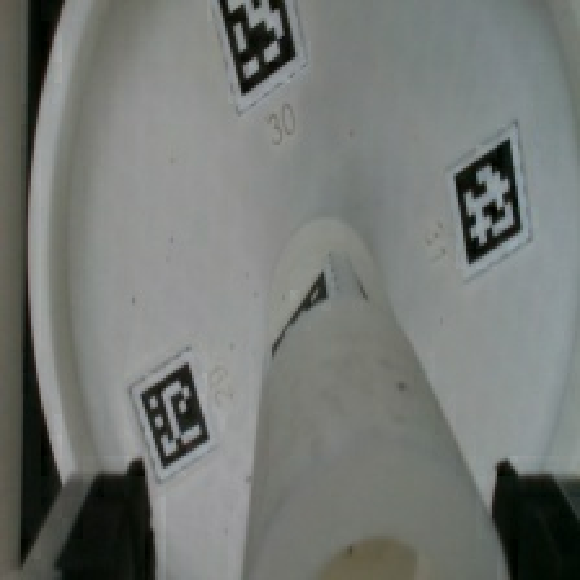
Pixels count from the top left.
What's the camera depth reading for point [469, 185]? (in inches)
roughly 5.8 inches
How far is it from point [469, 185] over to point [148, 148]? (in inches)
roughly 4.5 inches
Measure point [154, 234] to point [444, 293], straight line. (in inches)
roughly 4.2 inches
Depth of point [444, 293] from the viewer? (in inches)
roughly 6.0 inches
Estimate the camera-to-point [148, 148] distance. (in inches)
roughly 5.7 inches
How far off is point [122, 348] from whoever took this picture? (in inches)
roughly 6.1 inches
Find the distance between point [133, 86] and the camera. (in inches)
roughly 5.5 inches
